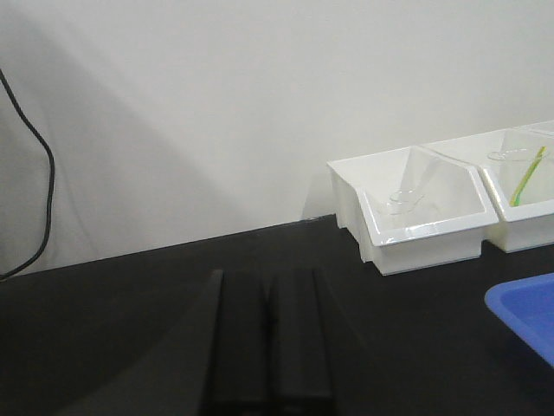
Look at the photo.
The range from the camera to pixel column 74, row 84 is 71.1 cm.
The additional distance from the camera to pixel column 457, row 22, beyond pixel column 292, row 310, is 64.2 cm.
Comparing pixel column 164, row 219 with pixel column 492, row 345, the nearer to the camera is pixel column 492, row 345.
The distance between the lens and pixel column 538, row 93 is 77.5 cm.
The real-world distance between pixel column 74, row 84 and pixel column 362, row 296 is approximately 56.4 cm.
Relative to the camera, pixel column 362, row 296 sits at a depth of 50.9 cm.
